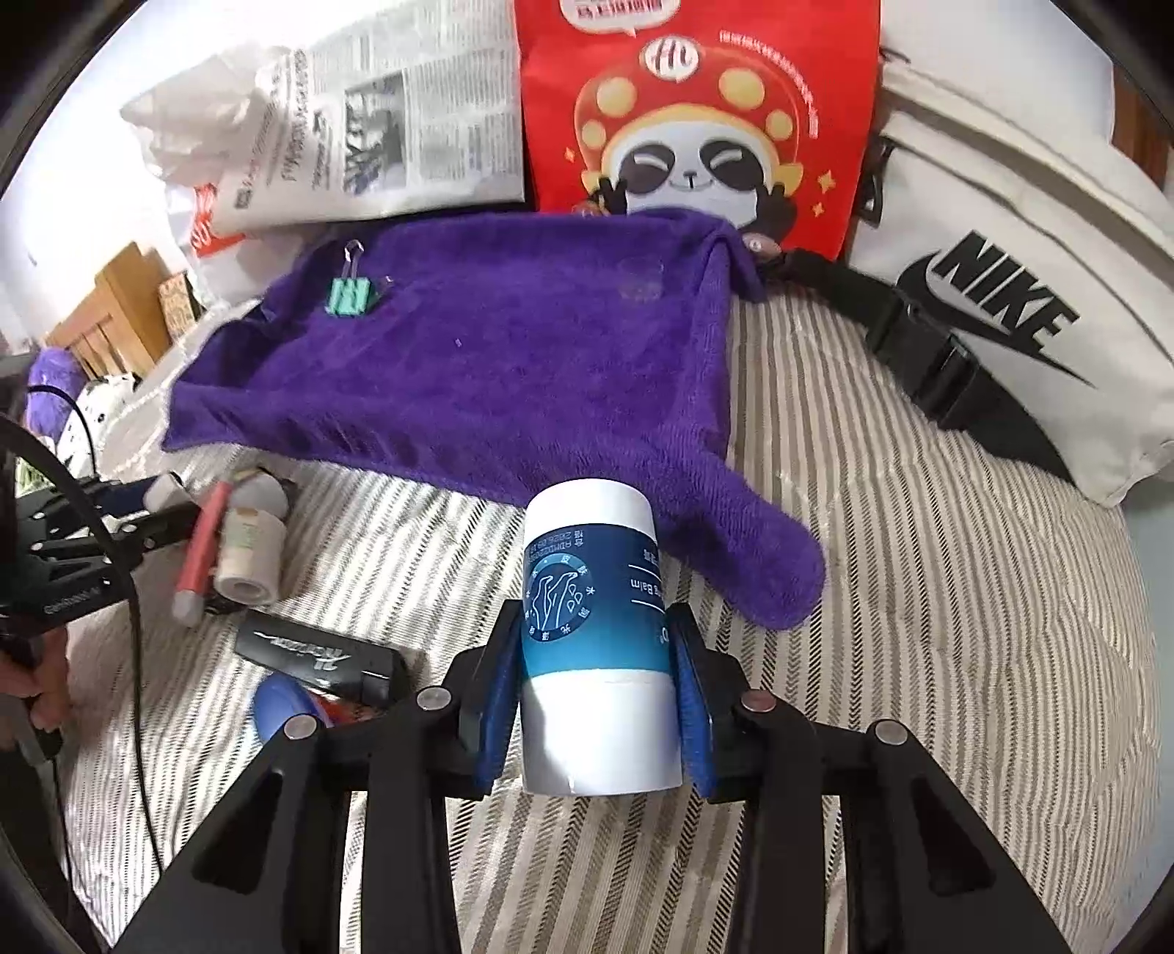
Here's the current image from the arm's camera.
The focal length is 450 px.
Hey, the place where the blue printed label @ <593, 601> is: how would the cartoon panda @ <687, 127> have to move to get there, in the camera's left/right, up/down and forward/back? I need it in centimetres. Positive means right and down and forward.
-5.7, 25.3, -11.3
Is the blue printed label @ <593, 601> thinner than 2 cm across? Yes or no?
no
